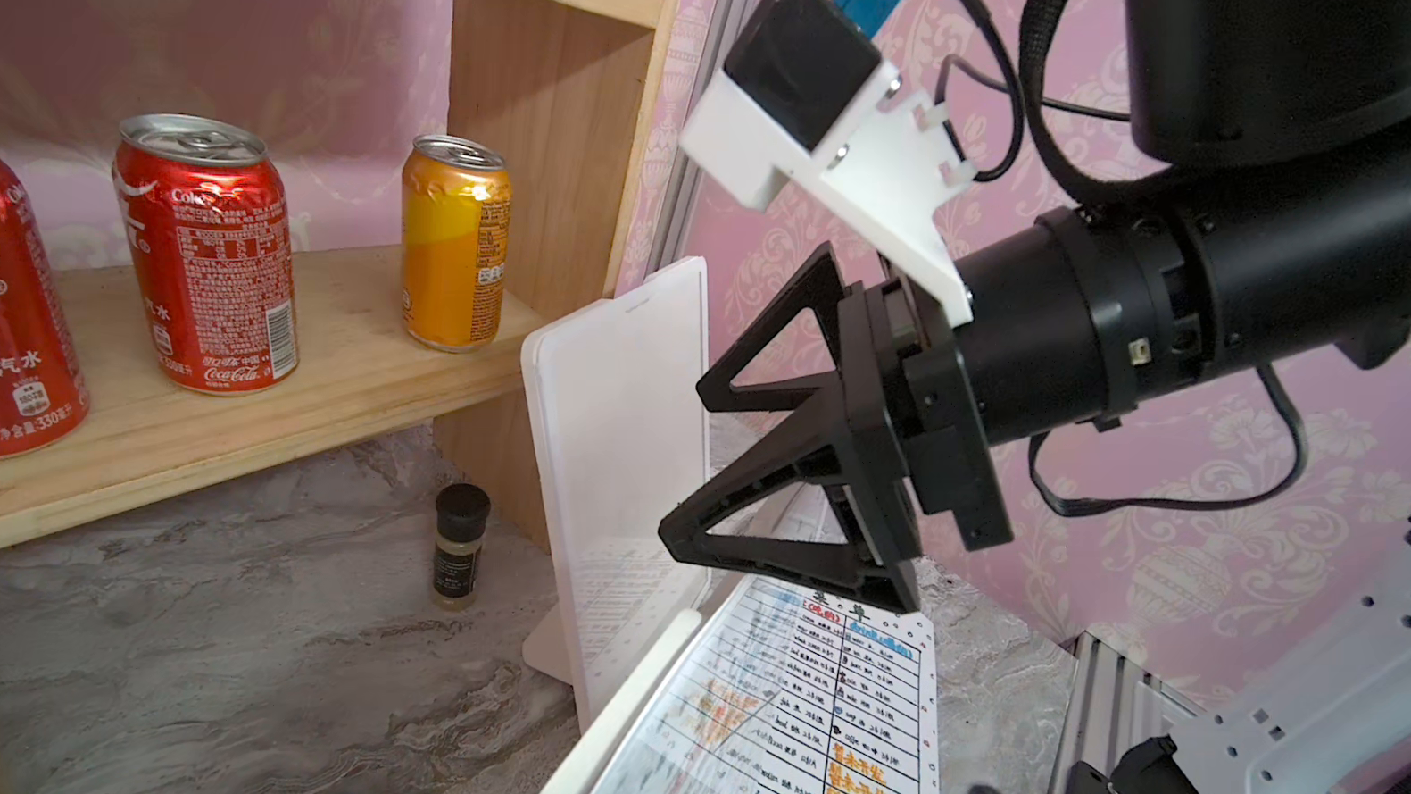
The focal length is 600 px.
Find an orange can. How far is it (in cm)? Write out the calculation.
Position in the image: (454, 171)
Edges: (403, 243), (506, 243)
Size in the image = 506 - 403 = 103 px
Physical size ~ 6.1 cm
Distance from the camera = focal length * physical size / size in the image = 600 * 6.1 / 103 = 35.5 cm
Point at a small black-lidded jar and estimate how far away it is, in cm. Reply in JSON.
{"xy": [460, 503], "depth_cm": 46.9}
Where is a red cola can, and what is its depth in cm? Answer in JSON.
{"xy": [199, 183], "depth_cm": 25.8}
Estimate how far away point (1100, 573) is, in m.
0.72
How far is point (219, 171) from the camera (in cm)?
26.0
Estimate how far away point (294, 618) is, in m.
0.47
